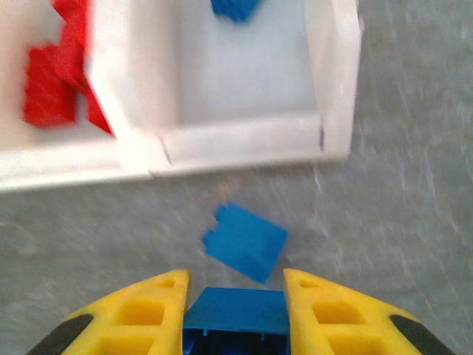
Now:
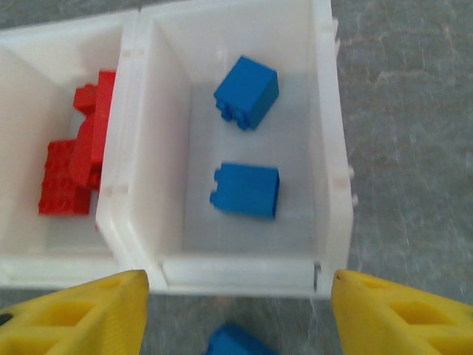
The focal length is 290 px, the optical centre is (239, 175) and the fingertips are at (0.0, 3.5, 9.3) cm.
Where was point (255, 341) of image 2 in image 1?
[261, 219]
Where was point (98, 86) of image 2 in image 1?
out of view
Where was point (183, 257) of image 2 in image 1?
[183, 128]
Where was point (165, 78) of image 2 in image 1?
out of view
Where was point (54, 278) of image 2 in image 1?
[47, 171]
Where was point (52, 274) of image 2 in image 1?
[45, 167]
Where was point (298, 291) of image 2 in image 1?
[303, 152]
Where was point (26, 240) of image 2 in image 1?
[15, 139]
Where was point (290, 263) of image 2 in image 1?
[294, 117]
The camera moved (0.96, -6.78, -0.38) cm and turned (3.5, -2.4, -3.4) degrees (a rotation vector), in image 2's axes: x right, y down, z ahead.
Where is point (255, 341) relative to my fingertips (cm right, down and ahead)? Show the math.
In image 1: (261, 219)
Lens distortion: small
Without the rotation = (261, 219) rotated by (-3.5, 2.4, 3.4) degrees = (270, 239)
Disparity in y = 239 - 341 = -102 px
Pixels from centre = 239 - 175 = 64 px
Depth = (focal length * move down - pixels from centre * move ahead) / disparity = (290 * (-6.78) - 64 * (-0.38)) / (-102) = (-1966.2 - (-24.32)) / (-102) = -1941.88 / (-102) = 19.0 cm
Right of the camera = (x - centre x) * depth / focal length = (255 - 239) * 19.0 / 290 = 1.0 cm
Down from the camera = (y - centre y) * depth / focal length = (341 - 175) * 19.0 / 290 = 10.9 cm
Offset = (right, down, depth) - fingertips = (1.0, 10.9, 19.0) - (0.0, 3.5, 9.3) = (1.0, 7.4, 9.7) cm
Would closing now pinch that exact spot? no
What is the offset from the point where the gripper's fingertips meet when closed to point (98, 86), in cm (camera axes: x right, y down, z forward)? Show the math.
In image 1: out of view, so can't triangulate
Depth by eye: about 19.6 cm
Right of the camera = (x - centre x) * depth / focal length = (98 - 239) * 19.6 / 290 = -9.5 cm
Down from the camera = (y - centre y) * depth / focal length = (86 - 175) * 19.6 / 290 = -6.0 cm
Offset = (right, down, depth) - fingertips = (-9.5, -6.0, 19.6) - (0.0, 3.5, 9.3) = (-9.5, -9.5, 10.3) cm
Would closing now pinch that exact spot? no
